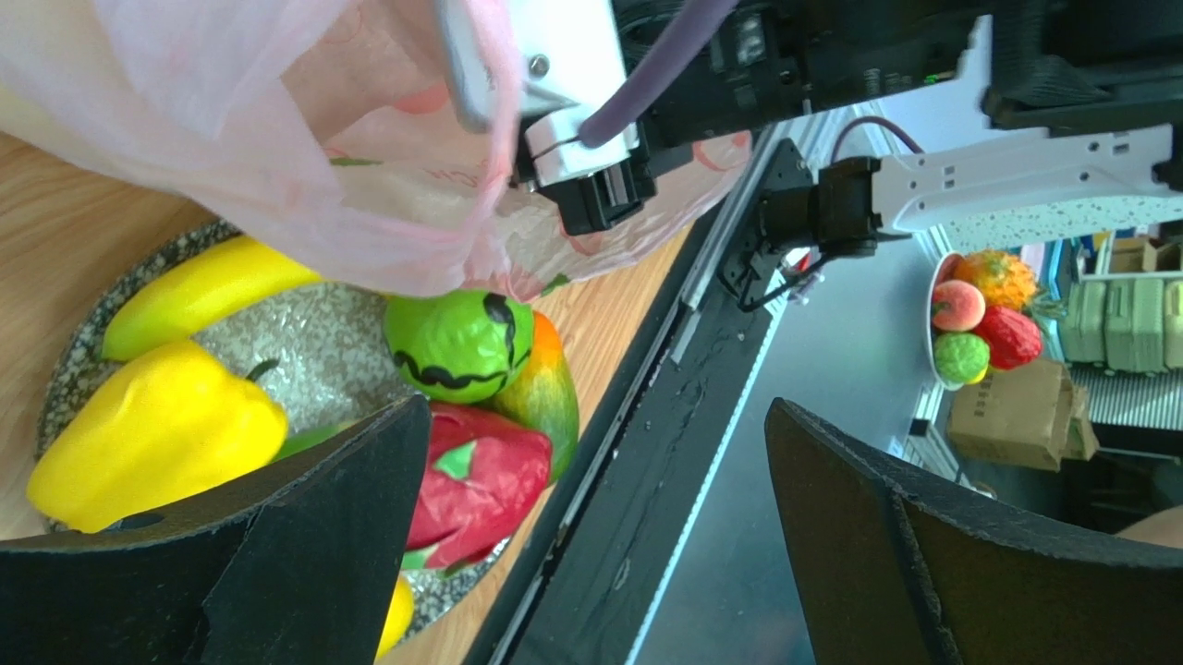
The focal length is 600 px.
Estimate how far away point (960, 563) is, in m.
0.070
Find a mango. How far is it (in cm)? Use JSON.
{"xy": [544, 394], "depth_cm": 38.2}
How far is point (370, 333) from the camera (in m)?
0.367
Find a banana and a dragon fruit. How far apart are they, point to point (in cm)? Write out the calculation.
Banana: pixel (194, 292), depth: about 27.9 cm
Dragon fruit: pixel (480, 477), depth: about 31.2 cm
Gap in the image plane: about 15.9 cm
Depth gap = 31.2 - 27.9 = 3.3 cm
Straight-line distance = sqrt(gap in the image plane^2 + depth gap^2) = sqrt(15.9^2 + 3.3^2) = 16.2 cm
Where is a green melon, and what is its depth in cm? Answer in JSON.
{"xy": [457, 343], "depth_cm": 30.7}
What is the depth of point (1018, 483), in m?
3.596
